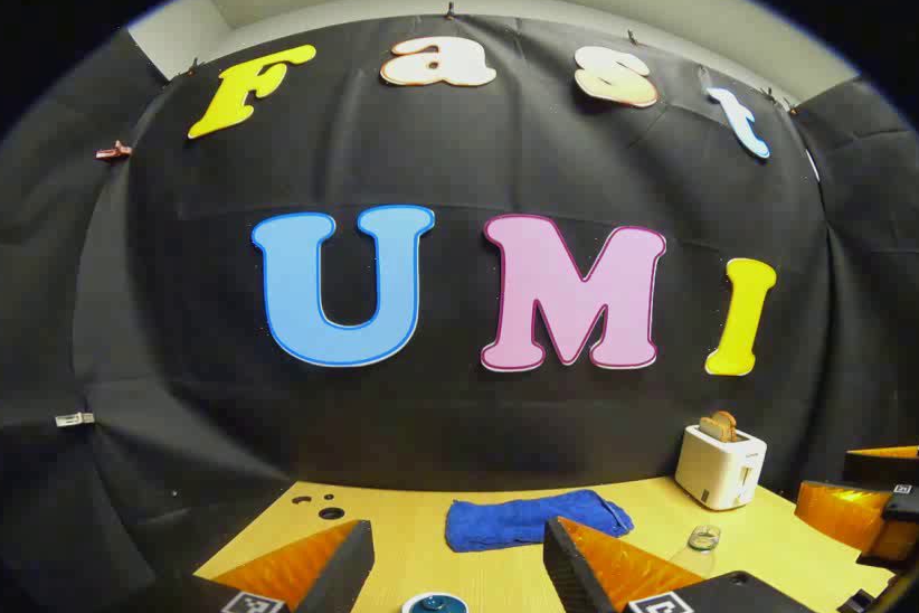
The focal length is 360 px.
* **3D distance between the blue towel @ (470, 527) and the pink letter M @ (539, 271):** 0.535 metres
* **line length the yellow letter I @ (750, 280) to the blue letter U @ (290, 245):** 0.914 metres
